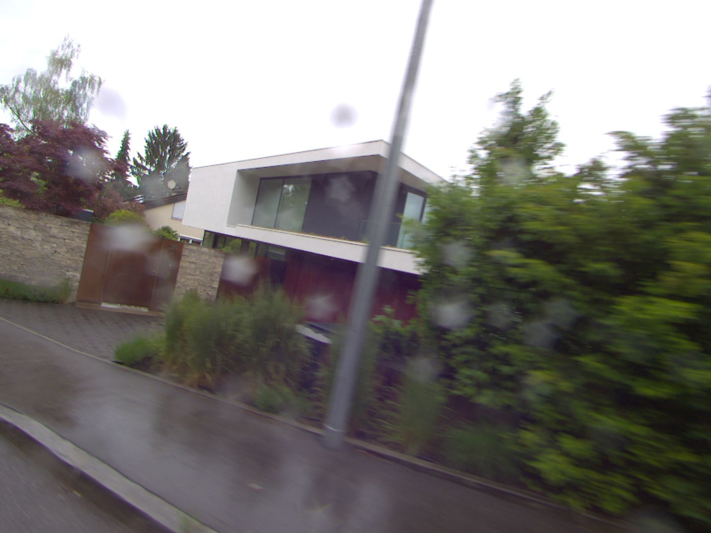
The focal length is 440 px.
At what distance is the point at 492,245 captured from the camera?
3.98 metres

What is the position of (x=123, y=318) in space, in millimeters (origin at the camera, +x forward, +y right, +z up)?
(10305, -5576, -1199)

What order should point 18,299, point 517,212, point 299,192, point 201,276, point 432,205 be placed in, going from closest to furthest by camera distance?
point 517,212 < point 432,205 < point 18,299 < point 201,276 < point 299,192

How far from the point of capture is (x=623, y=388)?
9.45 feet

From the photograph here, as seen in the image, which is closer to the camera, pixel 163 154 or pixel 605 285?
pixel 605 285

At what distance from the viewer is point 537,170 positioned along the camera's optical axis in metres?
3.28

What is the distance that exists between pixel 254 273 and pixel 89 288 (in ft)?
15.4

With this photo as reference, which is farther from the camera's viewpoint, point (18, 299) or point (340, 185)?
point (340, 185)

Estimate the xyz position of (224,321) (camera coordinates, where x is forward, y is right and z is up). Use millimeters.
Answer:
(4889, -1481, -604)

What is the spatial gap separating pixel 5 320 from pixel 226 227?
14.5 m

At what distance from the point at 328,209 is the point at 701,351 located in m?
14.8

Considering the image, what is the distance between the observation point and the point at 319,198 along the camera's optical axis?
1745cm

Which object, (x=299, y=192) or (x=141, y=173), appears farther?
(x=141, y=173)

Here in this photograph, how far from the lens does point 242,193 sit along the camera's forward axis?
2173 centimetres

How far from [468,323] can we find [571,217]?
4.13 ft

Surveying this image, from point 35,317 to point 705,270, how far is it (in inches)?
381

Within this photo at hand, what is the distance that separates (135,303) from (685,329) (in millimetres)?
12295

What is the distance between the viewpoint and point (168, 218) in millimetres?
37769

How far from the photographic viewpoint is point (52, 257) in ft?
35.0

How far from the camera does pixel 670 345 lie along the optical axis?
280 centimetres

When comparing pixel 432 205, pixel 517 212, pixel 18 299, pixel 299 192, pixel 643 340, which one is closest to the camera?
pixel 643 340

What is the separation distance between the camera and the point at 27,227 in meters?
10.3

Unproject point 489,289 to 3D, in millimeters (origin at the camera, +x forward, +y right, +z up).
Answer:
(3770, 1138, -193)
